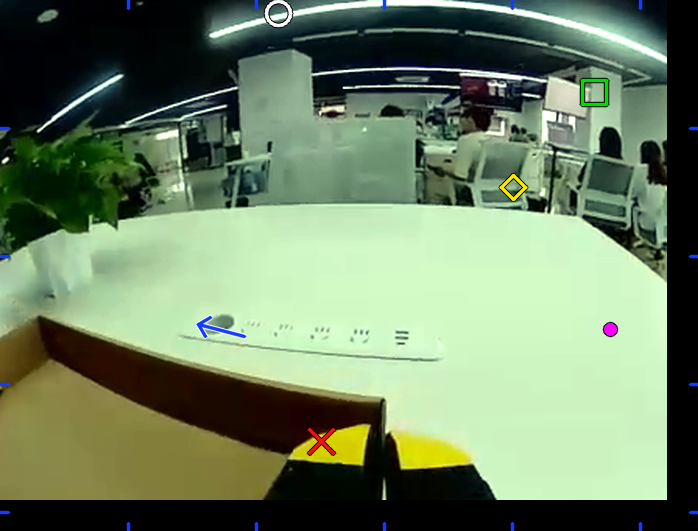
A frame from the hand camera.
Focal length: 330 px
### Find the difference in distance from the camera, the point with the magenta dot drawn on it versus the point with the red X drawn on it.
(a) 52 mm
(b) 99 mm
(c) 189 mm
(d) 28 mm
c

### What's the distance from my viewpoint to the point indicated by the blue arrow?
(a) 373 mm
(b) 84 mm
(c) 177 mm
a

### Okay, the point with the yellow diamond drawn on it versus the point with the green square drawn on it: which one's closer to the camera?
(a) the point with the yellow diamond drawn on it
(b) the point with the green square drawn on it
a

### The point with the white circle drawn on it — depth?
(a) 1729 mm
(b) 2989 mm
b

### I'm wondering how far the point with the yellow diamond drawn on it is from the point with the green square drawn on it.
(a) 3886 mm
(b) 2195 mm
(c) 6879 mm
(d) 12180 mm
a

